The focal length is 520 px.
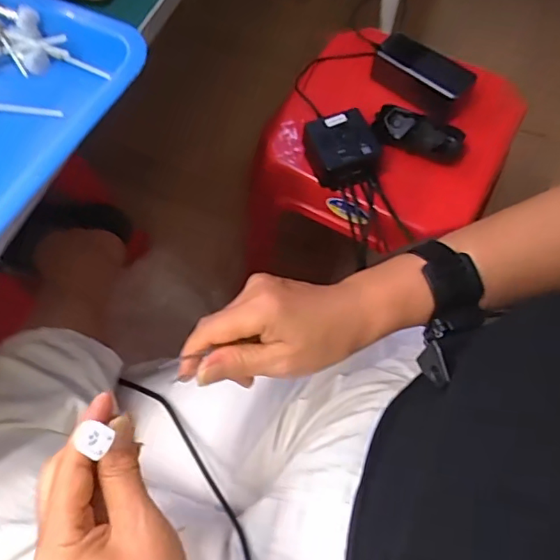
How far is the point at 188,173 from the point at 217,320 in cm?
77.0

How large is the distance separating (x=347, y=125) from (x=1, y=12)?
38.1 cm

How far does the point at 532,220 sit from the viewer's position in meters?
0.373

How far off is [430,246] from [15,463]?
34.2 centimetres

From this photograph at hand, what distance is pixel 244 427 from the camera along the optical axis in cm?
46.8

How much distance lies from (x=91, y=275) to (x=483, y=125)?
54.2 cm

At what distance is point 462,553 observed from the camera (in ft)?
0.829

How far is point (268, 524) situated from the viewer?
0.398 metres

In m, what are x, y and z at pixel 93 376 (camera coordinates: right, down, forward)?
(-0.169, 0.087, 0.472)

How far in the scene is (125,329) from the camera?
90.5 cm

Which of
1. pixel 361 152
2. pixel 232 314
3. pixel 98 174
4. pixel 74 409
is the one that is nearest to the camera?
pixel 232 314

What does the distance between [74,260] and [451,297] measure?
19.73 inches

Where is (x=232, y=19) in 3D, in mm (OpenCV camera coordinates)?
(-117, -641, 1259)

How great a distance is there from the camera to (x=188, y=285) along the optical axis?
0.986 m

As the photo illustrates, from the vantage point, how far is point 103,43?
36.9 cm

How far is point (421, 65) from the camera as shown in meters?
0.640

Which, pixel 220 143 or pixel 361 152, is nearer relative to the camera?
pixel 361 152

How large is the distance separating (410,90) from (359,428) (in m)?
0.444

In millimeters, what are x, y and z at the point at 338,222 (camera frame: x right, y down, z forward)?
(77, -76, 693)

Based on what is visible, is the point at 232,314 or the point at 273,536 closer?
the point at 232,314

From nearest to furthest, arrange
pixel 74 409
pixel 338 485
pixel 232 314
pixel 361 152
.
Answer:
1. pixel 232 314
2. pixel 338 485
3. pixel 74 409
4. pixel 361 152

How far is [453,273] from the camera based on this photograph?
36.8 cm

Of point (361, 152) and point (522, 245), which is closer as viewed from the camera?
point (522, 245)
